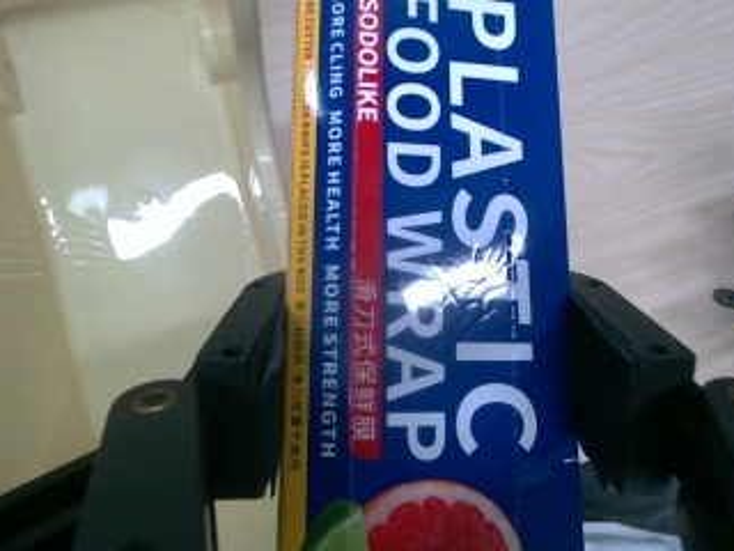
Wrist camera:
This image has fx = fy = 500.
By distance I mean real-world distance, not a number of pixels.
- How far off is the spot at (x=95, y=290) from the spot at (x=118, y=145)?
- 10.0 cm
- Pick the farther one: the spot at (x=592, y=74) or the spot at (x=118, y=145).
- the spot at (x=592, y=74)
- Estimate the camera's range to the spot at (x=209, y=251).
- 35.6 cm
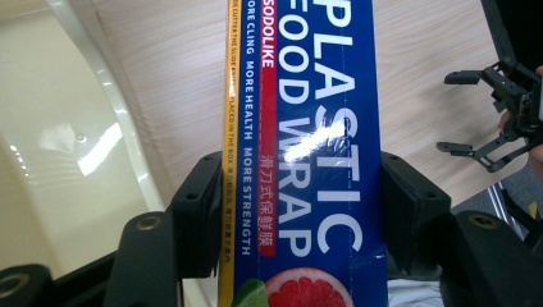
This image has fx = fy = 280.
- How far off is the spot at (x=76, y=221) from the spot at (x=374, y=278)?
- 33.8 cm
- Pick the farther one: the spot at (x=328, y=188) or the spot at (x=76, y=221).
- the spot at (x=76, y=221)
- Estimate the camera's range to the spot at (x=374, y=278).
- 8.5 cm
